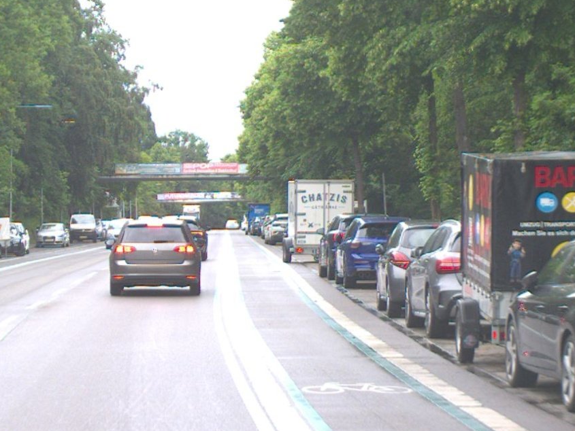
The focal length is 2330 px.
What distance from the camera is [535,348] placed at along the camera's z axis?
21.5 metres

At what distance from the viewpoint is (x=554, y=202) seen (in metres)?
23.5

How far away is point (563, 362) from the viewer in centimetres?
2008

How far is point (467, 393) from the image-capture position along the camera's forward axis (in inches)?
808

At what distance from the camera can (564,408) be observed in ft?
63.1

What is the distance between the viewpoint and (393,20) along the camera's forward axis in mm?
57649

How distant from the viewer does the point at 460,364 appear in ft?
79.6

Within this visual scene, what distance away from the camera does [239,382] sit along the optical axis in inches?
859

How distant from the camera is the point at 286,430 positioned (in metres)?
17.1
